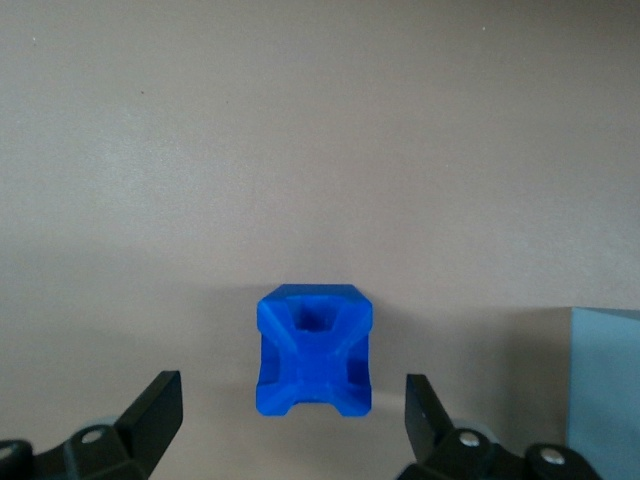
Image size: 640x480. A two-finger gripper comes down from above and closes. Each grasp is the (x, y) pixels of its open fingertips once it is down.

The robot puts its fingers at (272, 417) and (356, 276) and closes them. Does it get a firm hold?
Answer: Yes

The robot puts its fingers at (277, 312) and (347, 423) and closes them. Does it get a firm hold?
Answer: No

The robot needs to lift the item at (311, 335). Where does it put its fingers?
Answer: [[239, 344], [389, 344]]

